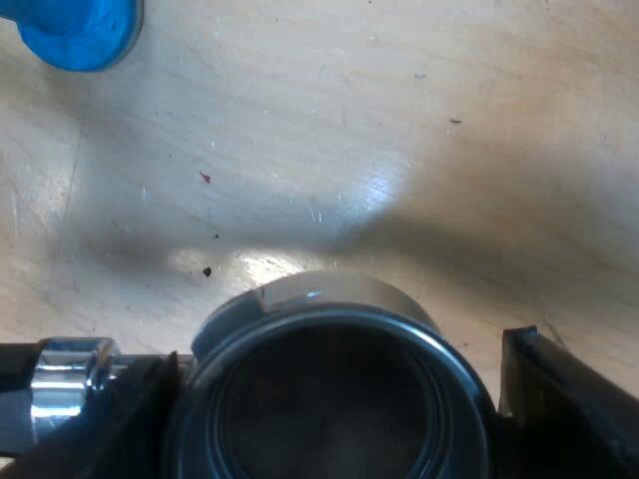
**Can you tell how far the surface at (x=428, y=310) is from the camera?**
23.8cm

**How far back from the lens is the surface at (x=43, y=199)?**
26.3cm

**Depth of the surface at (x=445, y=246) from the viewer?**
23.4cm

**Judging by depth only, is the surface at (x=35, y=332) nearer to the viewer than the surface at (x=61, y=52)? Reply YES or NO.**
NO

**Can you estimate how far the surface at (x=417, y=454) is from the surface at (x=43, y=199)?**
20.6cm

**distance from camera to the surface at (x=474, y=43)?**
22.2cm

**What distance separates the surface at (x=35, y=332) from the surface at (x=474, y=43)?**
22.0cm

